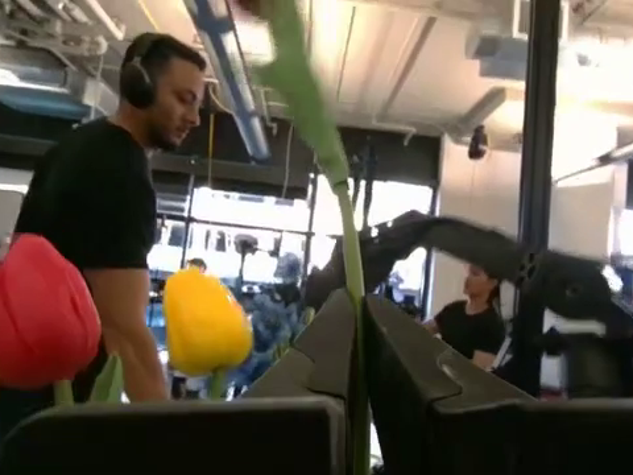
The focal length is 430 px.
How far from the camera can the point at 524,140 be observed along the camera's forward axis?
0.660m

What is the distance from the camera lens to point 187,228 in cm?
453.8

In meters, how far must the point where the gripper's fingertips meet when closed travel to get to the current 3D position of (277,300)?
0.270

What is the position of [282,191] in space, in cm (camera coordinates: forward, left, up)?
(455.1, 35.8, 48.2)

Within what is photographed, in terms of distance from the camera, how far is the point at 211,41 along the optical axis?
2227mm

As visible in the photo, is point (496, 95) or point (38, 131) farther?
point (38, 131)

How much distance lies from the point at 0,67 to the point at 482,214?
488.5 cm

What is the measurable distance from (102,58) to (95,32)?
10.72 inches

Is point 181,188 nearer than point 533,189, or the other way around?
point 533,189

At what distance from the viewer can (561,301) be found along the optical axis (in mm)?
389

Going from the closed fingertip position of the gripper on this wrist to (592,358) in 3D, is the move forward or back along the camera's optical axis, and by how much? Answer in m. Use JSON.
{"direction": "forward", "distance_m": 0.257}

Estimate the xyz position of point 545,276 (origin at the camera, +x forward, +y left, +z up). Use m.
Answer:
(0.400, -0.216, -0.037)

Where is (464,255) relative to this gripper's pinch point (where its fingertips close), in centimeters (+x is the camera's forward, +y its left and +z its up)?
(36.0, -15.3, 0.0)

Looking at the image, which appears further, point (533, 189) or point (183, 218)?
point (183, 218)

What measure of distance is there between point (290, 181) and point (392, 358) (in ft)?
14.895

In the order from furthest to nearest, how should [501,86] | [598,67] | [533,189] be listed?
[501,86] > [598,67] > [533,189]

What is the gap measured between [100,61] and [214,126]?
122.3 centimetres

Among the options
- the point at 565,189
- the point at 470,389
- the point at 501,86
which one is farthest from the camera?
the point at 565,189

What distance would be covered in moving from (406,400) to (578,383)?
1.244 feet

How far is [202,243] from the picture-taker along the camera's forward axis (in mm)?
4524

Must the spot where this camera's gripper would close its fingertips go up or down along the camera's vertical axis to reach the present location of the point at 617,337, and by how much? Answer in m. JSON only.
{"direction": "down", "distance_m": 0.067}

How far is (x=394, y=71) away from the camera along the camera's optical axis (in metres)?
3.793

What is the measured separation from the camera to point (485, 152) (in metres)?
4.801

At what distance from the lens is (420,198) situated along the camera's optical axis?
15.950ft

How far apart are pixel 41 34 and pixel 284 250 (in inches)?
107.88

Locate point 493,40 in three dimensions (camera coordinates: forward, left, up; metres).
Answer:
(2.744, -1.146, 1.275)

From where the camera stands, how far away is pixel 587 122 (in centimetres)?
388.5
